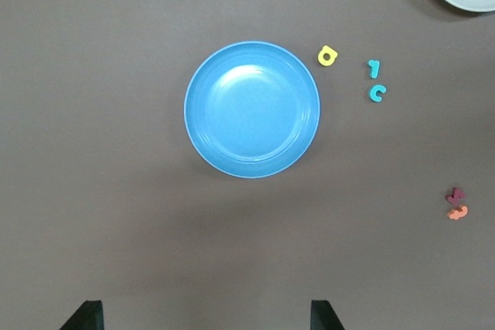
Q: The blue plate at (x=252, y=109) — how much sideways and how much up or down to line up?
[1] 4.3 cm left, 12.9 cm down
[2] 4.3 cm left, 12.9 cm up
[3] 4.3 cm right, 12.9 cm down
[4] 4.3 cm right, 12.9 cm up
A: [4]
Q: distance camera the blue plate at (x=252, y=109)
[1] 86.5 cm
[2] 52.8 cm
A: [2]
